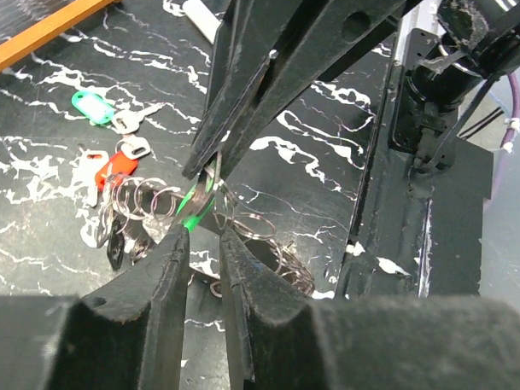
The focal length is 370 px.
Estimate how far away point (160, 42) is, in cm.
40.9
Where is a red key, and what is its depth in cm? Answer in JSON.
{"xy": [128, 164], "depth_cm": 33.1}
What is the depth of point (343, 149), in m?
0.38
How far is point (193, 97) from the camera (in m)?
0.38
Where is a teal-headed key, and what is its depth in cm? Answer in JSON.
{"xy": [88, 101], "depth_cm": 35.6}
